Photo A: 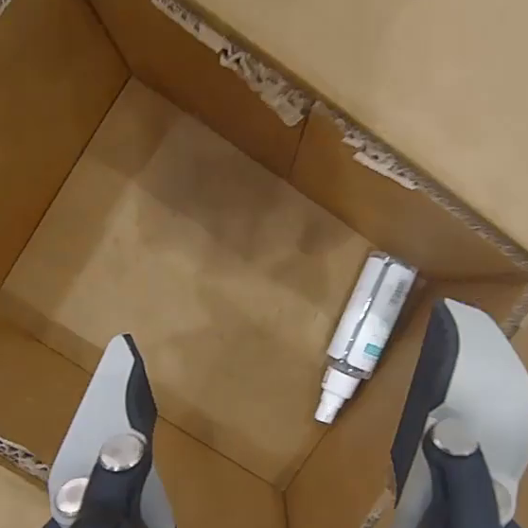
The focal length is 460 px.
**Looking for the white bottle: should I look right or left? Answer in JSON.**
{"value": "right"}

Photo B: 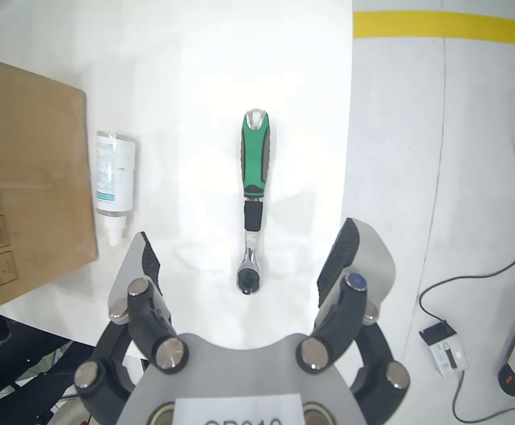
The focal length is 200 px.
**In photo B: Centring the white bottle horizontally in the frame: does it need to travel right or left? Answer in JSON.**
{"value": "right"}

